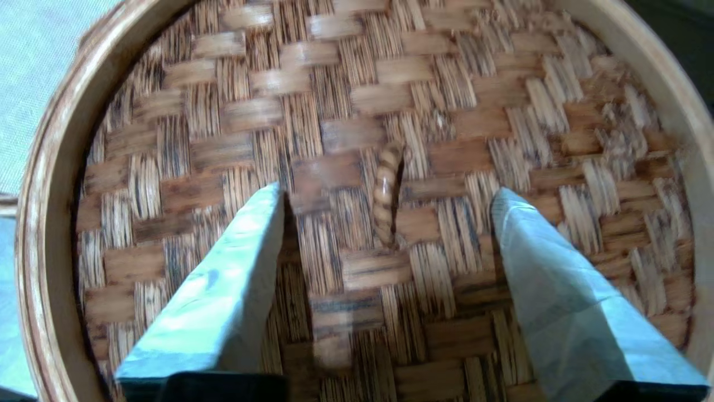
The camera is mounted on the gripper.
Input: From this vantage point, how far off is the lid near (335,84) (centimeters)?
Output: 14 cm
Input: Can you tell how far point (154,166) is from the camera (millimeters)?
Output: 131 mm
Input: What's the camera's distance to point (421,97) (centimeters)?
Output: 14 cm
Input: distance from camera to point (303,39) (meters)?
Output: 0.15 m
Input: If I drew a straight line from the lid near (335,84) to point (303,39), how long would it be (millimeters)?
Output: 25 mm
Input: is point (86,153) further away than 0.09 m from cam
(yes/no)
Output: Yes
